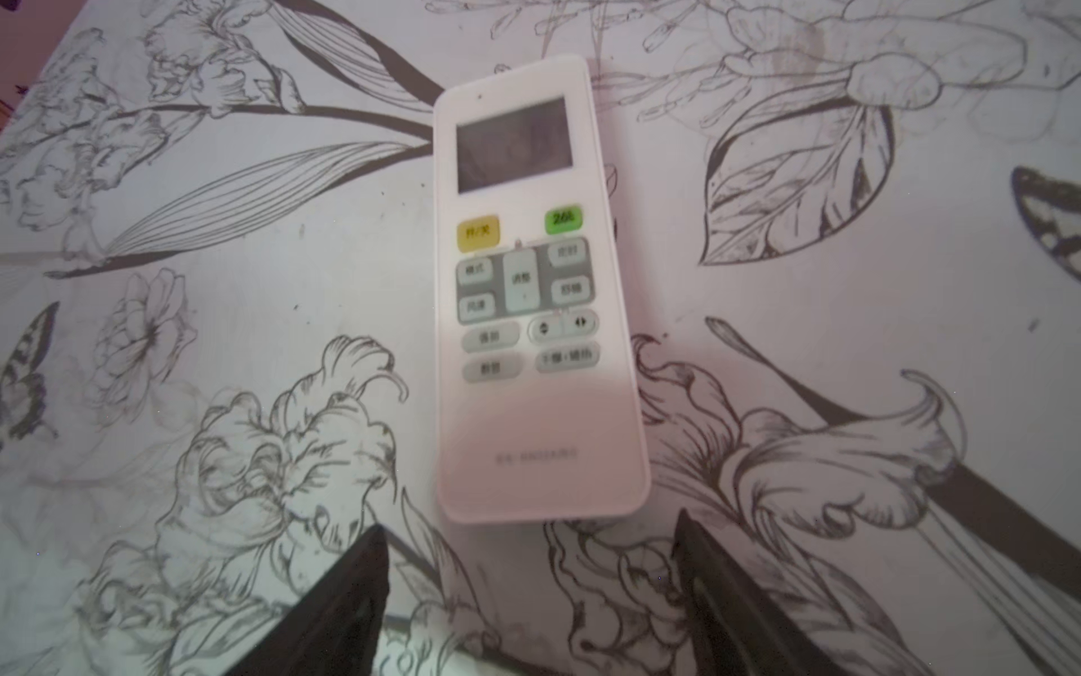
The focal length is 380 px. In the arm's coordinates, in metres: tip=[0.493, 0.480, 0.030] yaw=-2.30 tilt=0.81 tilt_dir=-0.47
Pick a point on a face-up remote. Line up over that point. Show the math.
Face-up remote: pixel (539, 350)
Where the gripper would land: (539, 536)
Gap right in the image ~ 0.005 m
Gap up in the image ~ 0.046 m
Image right, in the arm's axes = (cos(yaw), sin(yaw)) = (cos(-2.30), sin(-2.30)) = (-0.666, -0.746)
Image up, in the arm's axes = (-sin(yaw), cos(yaw)) = (0.746, -0.666)
Move = gap right * image right + gap up * image up = 0.005 * (-0.666, -0.746) + 0.046 * (0.746, -0.666) = (0.031, -0.034) m
Target = tip + move = (0.493, 0.480) + (0.031, -0.034) = (0.524, 0.446) m
Length of the move = sqrt(0.031**2 + (-0.034)**2) = 0.046 m
Lined up before the move (within 0.02 m)? 0.046 >= 0.02, so no
